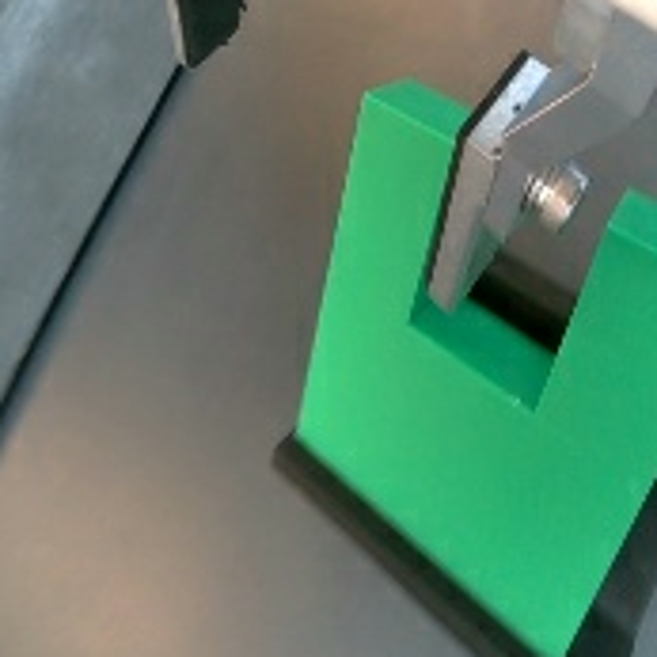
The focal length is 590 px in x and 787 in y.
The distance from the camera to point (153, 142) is 31 cm.
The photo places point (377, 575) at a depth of 23 cm.
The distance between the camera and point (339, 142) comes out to 28 cm.
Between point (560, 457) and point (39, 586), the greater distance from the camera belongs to point (39, 586).
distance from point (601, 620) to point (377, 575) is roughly 8 cm
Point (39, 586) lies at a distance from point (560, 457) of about 23 cm.
